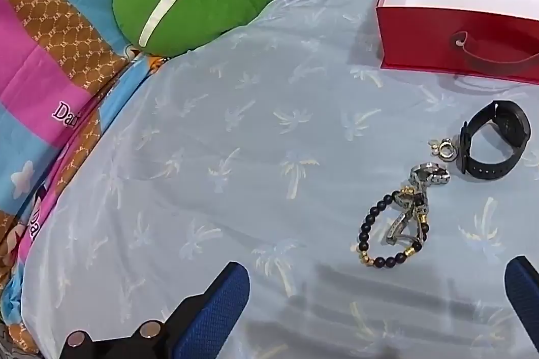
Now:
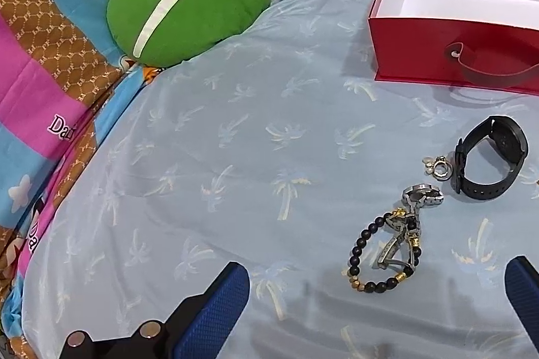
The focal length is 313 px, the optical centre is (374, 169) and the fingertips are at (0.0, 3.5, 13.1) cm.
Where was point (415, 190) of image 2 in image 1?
[422, 169]
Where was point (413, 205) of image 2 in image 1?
[421, 183]
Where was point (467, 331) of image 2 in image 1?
[474, 305]
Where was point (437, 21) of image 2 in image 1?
[441, 10]
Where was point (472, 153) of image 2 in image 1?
[476, 136]
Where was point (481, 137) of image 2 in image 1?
[485, 122]
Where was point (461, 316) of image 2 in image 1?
[468, 290]
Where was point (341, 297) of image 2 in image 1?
[350, 273]
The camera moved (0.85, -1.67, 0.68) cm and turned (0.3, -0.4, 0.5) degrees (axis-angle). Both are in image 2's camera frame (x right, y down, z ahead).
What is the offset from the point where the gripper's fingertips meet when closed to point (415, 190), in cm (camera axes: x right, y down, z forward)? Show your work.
In image 1: (422, 169)
Lens distortion: small
With the camera's turn undone = (422, 169) rotated by (-0.3, 0.4, -0.5) degrees = (424, 170)
Shift in y = 170 − 190 = -20 px
Pixels from centre = 170 − 169 = 1 px
Depth = (focal length × move down − pixels from centre × move ahead) / shift = (313 × (-1.67) − 1 × 0.68) / (-20) = (-522.71 − 0.68) / (-20) = -523.39 / (-20) = 26.2 cm
Right of the camera = (x − centre x) × depth / focal length = (415 − 374) × 26.2 / 313 = 3.4 cm
Down from the camera = (y − centre y) × depth / focal length = (190 − 169) × 26.2 / 313 = 1.8 cm
Offset = (right, down, depth) − fingertips = (3.4, 1.8, 26.2) − (0.0, 3.5, 13.1) = (3.4, -1.7, 13.1) cm
Between the fingers? no
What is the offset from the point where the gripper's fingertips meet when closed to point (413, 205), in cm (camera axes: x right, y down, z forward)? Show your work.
In image 1: (421, 183)
Lens distortion: small
With the camera's turn undone = (421, 183) rotated by (-0.3, 0.4, -0.5) degrees = (423, 184)
Shift in y = 184 − 205 = -21 px
Pixels from centre = 184 − 169 = 15 px
Depth = (focal length × move down − pixels from centre × move ahead) / shift = (313 × (-1.67) − 15 × 0.68) / (-21) = (-522.71 − 10.2) / (-21) = -532.91 / (-21) = 25.4 cm
Right of the camera = (x − centre x) × depth / focal length = (413 − 374) × 25.4 / 313 = 3.2 cm
Down from the camera = (y − centre y) × depth / focal length = (205 − 169) × 25.4 / 313 = 2.9 cm
Offset = (right, down, depth) − fingertips = (3.2, 2.9, 25.4) − (0.0, 3.5, 13.1) = (3.2, -0.6, 12.3) cm
Between the fingers? no
